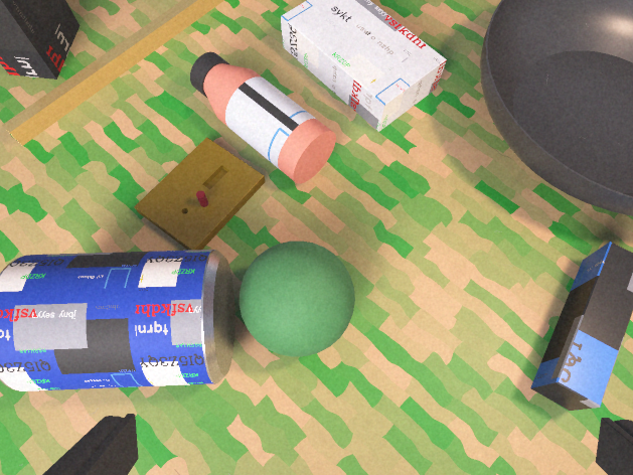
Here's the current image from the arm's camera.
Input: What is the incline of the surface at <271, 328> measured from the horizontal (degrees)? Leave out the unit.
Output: 52
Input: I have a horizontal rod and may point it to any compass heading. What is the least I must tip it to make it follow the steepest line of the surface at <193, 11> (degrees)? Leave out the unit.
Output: 89
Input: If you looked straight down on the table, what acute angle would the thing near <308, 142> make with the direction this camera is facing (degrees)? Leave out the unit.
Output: 48
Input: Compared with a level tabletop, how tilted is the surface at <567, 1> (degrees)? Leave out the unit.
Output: 54
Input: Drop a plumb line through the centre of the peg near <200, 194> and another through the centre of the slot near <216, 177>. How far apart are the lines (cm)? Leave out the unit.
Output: 2
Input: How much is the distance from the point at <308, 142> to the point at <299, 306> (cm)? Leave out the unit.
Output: 12
